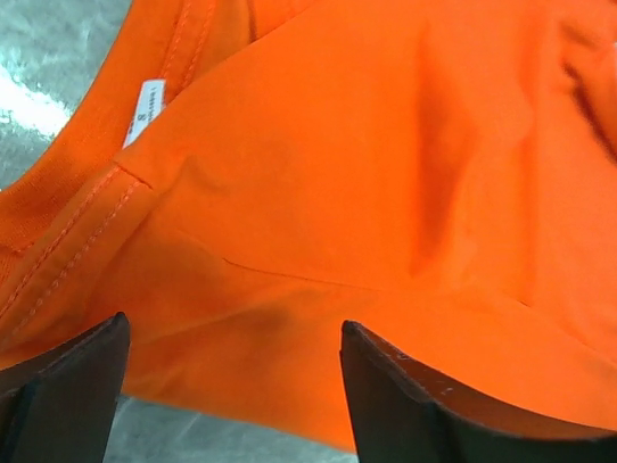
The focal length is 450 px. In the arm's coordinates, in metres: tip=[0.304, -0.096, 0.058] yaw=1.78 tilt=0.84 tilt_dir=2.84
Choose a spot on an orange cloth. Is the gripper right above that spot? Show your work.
Orange cloth: at (391, 165)
Spot straight below the gripper: (195, 305)
Gap right in the image ≈ 0.103 m
Gap up in the image ≈ 0.059 m
Image right, in the arm's axes = (cos(yaw), sin(yaw)) = (cos(1.78), sin(1.78)) = (-0.208, 0.978)
Image up, in the arm's axes = (-sin(yaw), cos(yaw)) = (-0.978, -0.208)
Move = gap right * image right + gap up * image up = 0.103 * (-0.208, 0.978) + 0.059 * (-0.978, -0.208) = (-0.079, 0.088) m
Target = tip + move = (0.304, -0.096) + (-0.079, 0.088) = (0.225, -0.008) m
Distance to move = sqrt((-0.079)^2 + 0.088^2) = 0.118 m
Lined up (within 0.02 m)? 0.118 >= 0.02, so no
